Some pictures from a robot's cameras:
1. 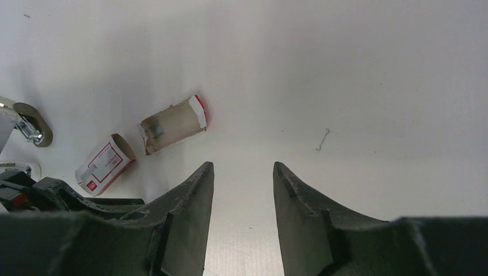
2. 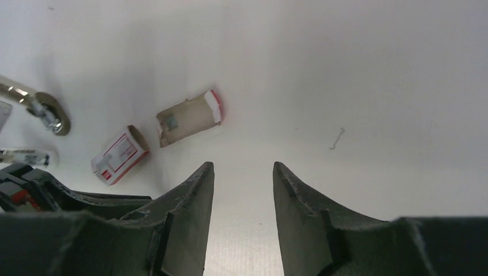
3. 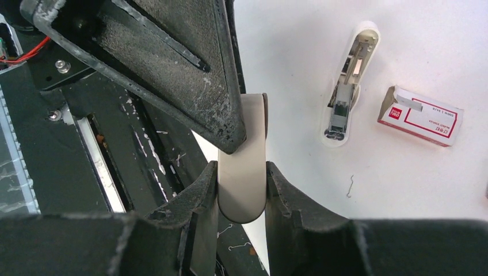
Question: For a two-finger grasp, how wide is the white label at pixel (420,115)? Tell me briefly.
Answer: About 3.8cm, judging by the image.

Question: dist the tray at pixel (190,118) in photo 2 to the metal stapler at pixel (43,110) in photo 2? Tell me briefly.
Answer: That's roughly 22.0cm.

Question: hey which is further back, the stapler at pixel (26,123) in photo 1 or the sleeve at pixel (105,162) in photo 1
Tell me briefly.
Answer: The stapler.

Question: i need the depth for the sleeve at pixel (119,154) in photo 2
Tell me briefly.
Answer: 27.7cm from the camera.

